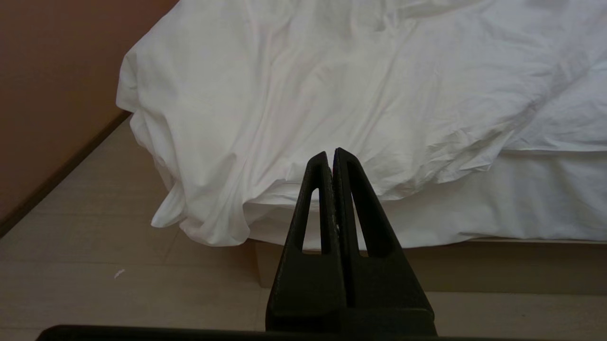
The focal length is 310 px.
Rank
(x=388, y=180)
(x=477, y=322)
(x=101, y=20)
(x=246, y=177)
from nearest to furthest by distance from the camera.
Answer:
1. (x=246, y=177)
2. (x=388, y=180)
3. (x=477, y=322)
4. (x=101, y=20)

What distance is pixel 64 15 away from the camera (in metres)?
1.218

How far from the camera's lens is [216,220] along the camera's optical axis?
38.8 centimetres

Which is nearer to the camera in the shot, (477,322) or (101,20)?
(477,322)

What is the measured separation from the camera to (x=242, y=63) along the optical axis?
1.549 ft

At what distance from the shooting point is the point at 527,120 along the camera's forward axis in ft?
1.512

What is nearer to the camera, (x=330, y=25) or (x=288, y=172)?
(x=288, y=172)

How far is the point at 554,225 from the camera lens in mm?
569

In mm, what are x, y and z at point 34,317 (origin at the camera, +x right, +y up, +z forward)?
(-690, -367, 786)

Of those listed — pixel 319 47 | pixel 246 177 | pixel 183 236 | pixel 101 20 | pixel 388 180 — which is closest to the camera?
pixel 246 177

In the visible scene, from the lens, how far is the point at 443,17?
48.6cm

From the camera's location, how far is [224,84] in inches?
17.18

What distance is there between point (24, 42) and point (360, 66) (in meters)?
1.242

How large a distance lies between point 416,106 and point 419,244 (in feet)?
0.891

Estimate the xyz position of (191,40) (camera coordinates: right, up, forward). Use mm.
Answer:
(-179, 215, 490)

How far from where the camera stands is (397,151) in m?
0.433

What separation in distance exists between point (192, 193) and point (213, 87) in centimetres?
15.3

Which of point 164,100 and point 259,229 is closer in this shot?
point 164,100

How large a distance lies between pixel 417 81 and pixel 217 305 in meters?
0.716

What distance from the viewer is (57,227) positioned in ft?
3.351

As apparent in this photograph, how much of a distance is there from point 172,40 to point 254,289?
641 millimetres

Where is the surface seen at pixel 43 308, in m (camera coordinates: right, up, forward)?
(-0.682, -0.353, 0.804)

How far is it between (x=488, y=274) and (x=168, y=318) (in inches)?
32.76
